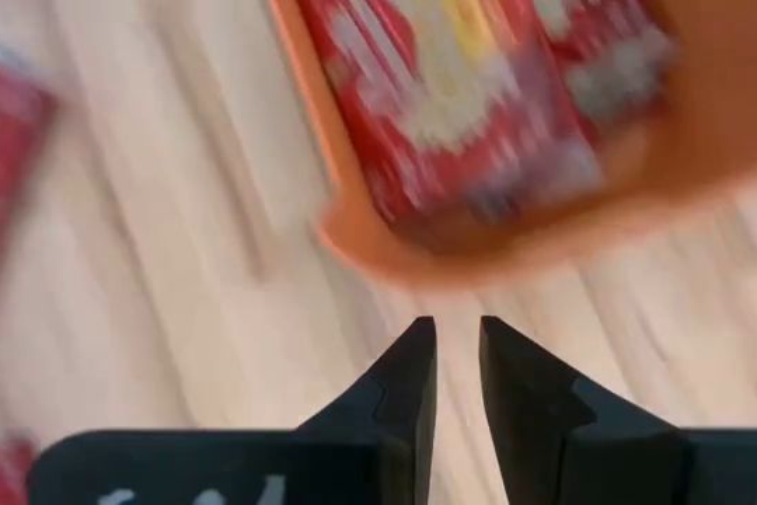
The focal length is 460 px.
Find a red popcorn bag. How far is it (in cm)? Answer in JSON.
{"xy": [457, 110], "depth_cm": 21.0}
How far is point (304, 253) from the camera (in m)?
0.279
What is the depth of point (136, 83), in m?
0.298
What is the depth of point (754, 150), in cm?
16.0
